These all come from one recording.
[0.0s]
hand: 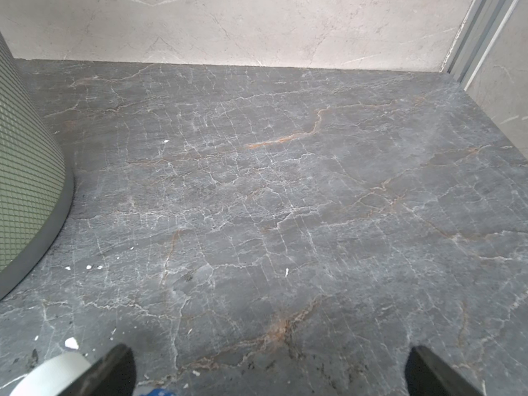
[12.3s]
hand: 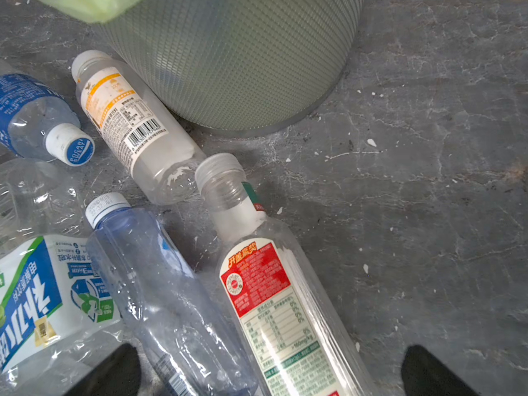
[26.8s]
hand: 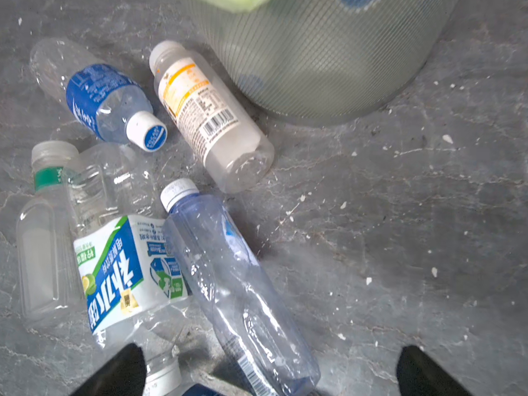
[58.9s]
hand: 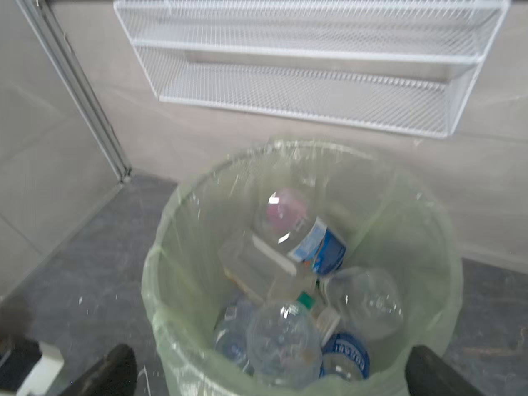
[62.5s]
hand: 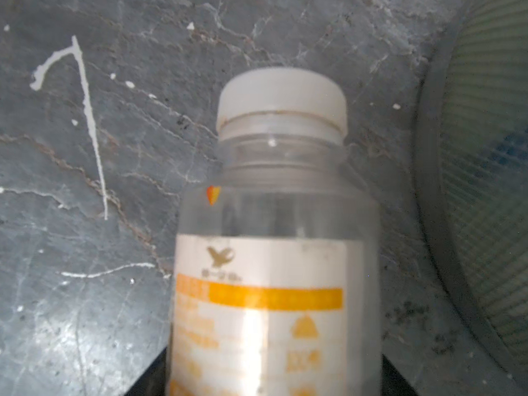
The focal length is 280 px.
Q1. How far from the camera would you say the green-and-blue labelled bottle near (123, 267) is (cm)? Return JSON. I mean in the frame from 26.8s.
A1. {"value_cm": 21.5}

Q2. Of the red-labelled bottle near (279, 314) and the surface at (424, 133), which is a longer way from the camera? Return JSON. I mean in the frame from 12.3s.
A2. {"value": "surface at (424, 133)"}

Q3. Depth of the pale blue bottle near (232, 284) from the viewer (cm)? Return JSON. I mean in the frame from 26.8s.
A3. {"value_cm": 20.3}

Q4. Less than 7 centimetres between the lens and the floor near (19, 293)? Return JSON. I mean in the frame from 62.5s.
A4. {"value": false}

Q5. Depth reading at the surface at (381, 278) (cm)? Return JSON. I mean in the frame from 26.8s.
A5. {"value_cm": 22.6}

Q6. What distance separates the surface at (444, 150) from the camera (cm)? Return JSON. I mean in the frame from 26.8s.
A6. {"value_cm": 23.3}

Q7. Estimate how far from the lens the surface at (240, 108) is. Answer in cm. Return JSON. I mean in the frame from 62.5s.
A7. {"value_cm": 7.7}

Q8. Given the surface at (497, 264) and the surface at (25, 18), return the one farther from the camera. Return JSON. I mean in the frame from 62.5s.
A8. {"value": "surface at (25, 18)"}

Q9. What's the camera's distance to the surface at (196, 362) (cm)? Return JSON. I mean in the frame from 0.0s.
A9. {"value_cm": 16.1}

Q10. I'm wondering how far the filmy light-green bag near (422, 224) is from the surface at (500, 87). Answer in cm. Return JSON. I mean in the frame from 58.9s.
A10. {"value_cm": 25.3}

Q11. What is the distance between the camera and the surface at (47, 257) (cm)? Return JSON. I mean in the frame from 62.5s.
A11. {"value_cm": 10.6}

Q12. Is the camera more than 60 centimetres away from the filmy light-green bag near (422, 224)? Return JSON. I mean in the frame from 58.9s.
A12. {"value": false}

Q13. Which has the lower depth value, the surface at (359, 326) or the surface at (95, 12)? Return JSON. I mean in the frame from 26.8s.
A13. {"value": "surface at (359, 326)"}

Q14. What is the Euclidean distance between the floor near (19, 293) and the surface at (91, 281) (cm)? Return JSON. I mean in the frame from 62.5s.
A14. {"value_cm": 2.5}

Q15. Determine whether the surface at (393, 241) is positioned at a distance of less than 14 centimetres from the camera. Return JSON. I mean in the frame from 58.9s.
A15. {"value": false}

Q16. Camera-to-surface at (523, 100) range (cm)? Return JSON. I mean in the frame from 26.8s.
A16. {"value_cm": 22.5}

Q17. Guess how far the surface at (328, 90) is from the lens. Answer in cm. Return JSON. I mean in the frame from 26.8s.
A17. {"value_cm": 20.7}

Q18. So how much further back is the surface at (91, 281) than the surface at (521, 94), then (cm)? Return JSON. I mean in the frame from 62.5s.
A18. {"value_cm": 3.0}

